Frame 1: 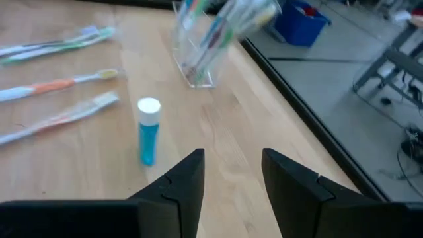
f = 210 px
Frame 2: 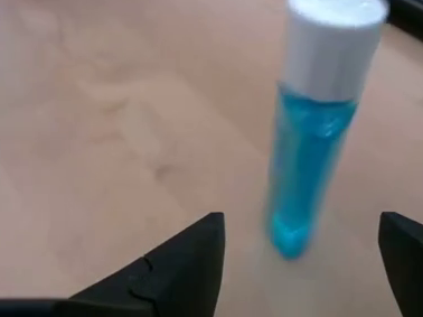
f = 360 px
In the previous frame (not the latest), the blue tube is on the left.
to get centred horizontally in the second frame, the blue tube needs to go left.
